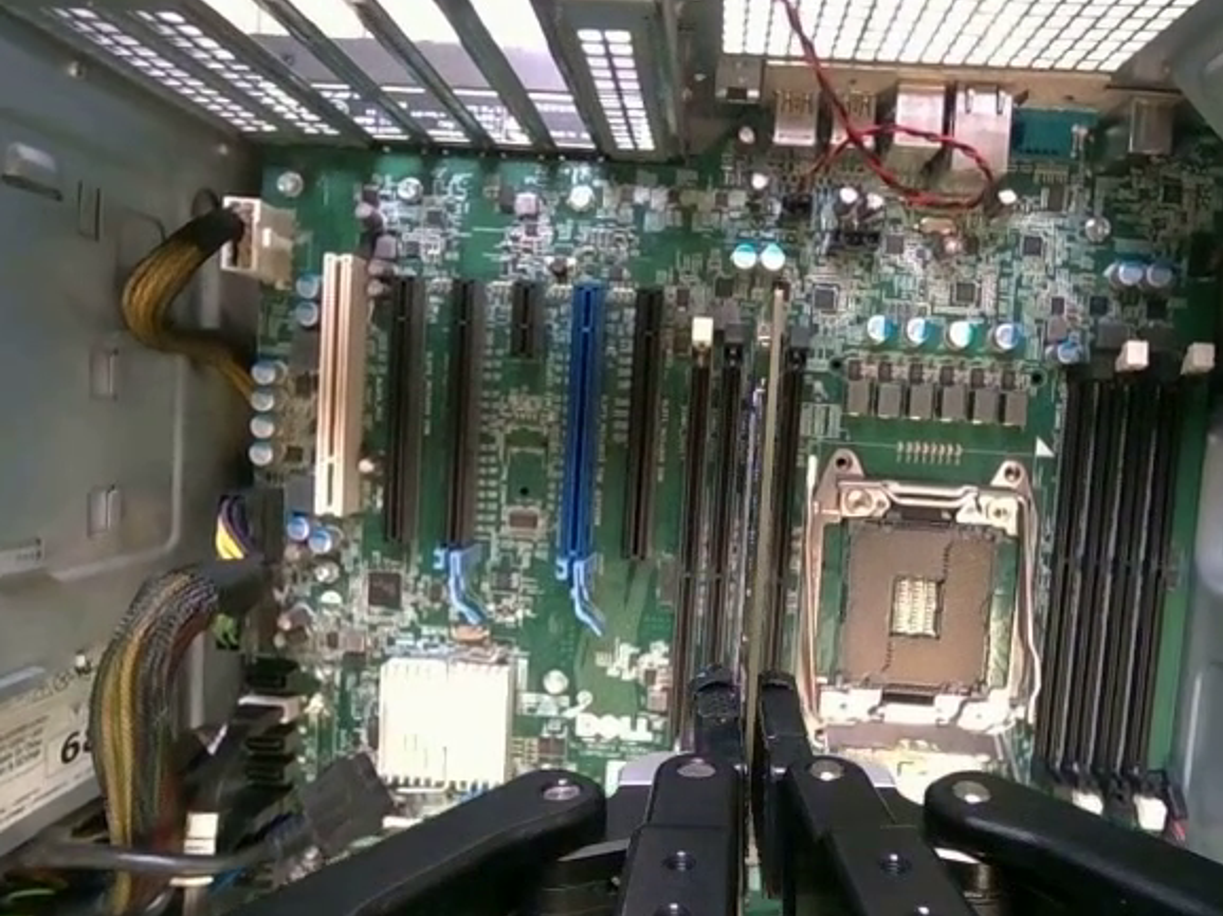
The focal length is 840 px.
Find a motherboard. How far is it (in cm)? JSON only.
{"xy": [608, 428], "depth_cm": 28.6}
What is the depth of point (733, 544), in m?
0.285
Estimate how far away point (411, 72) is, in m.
0.218
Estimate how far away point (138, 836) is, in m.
0.219
